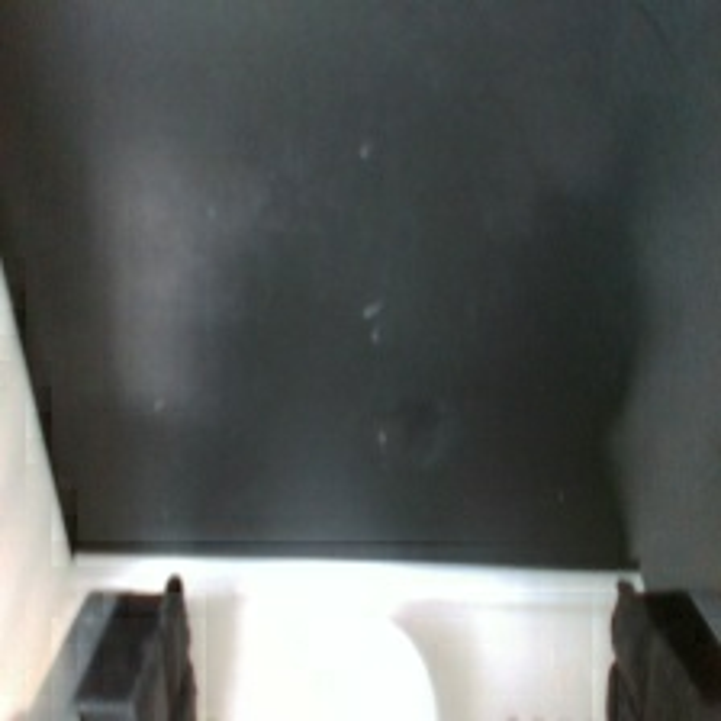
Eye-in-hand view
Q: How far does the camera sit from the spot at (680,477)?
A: 9.8cm
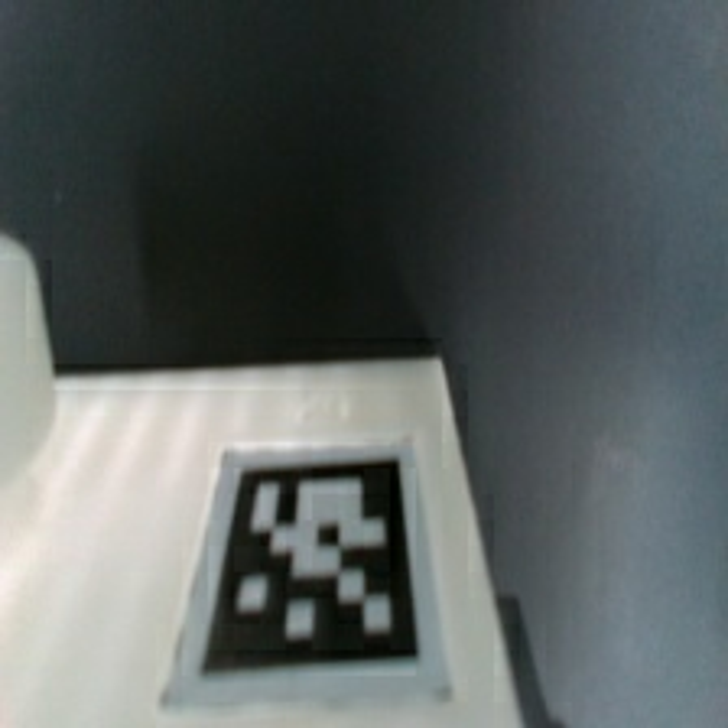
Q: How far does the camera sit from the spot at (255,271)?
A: 7.4cm
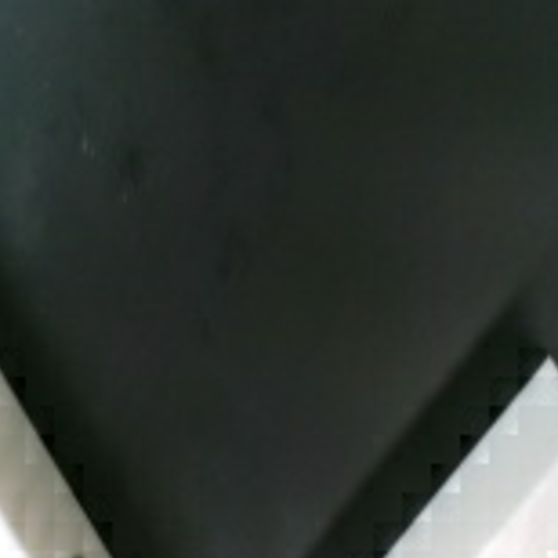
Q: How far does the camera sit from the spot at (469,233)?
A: 19.2cm
